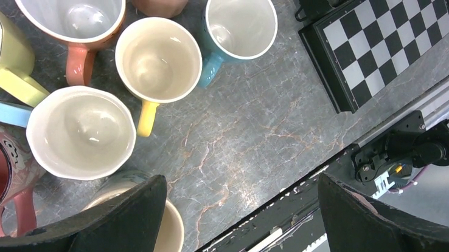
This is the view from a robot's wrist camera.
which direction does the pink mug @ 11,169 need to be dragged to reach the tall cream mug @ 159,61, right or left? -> right
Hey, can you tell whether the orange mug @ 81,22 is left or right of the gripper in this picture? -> left
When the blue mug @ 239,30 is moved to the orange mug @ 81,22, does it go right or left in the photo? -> left
